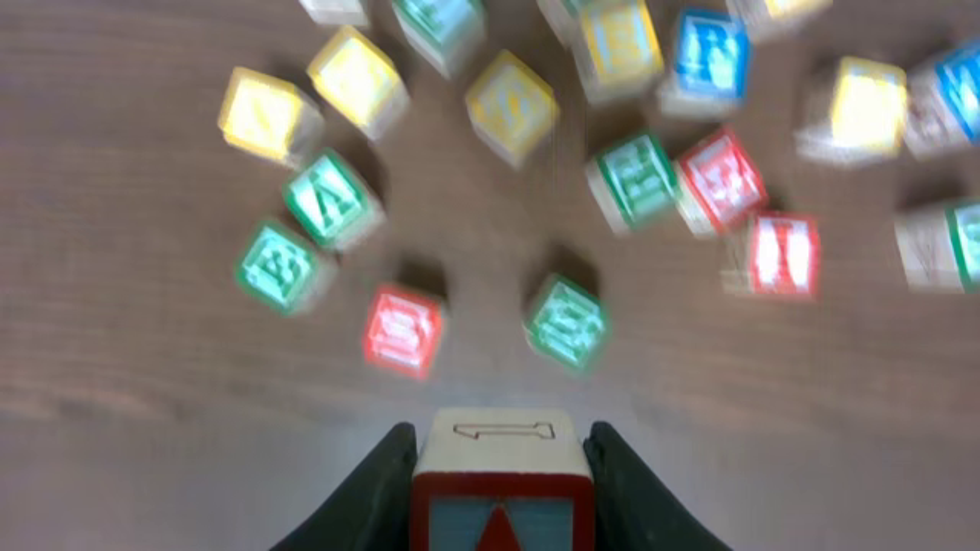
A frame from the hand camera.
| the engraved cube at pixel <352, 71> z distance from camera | 0.22 m |
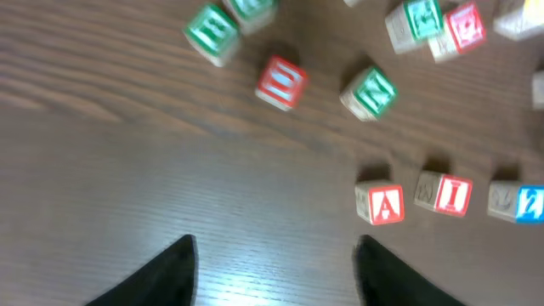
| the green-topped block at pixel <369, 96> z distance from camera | 0.22 m |
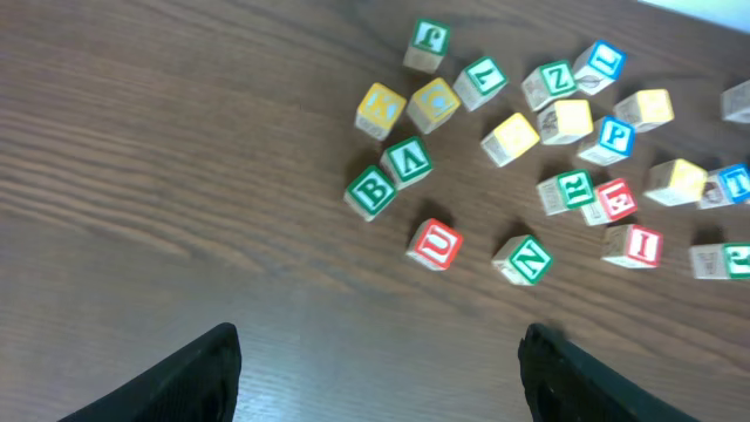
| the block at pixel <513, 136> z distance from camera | 0.32 m |
